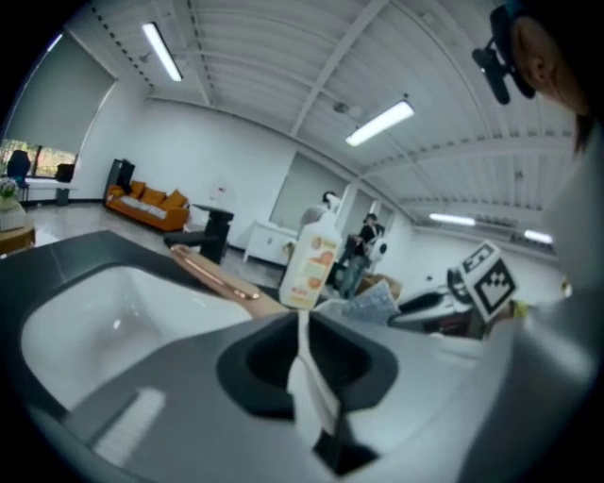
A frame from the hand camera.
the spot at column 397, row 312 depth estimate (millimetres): 188
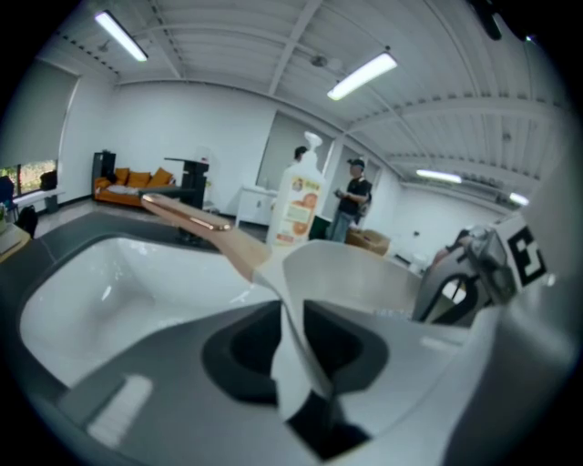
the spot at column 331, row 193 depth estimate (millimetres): 3235
